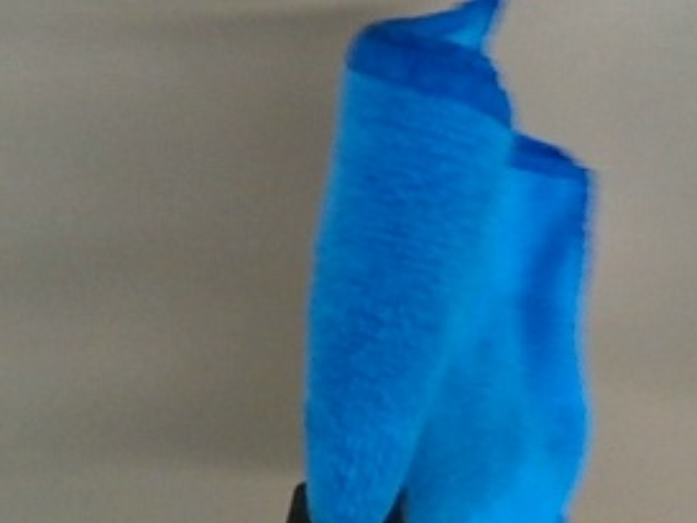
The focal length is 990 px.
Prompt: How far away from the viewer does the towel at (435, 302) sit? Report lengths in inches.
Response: 5.7 inches

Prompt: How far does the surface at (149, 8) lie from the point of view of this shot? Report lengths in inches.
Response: 12.9 inches

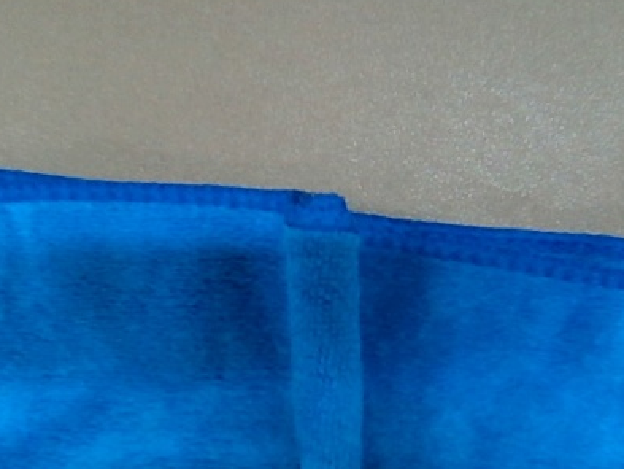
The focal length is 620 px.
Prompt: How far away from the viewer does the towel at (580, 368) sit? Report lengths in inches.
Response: 5.2 inches

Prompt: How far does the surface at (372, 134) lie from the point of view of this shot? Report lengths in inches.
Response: 5.6 inches

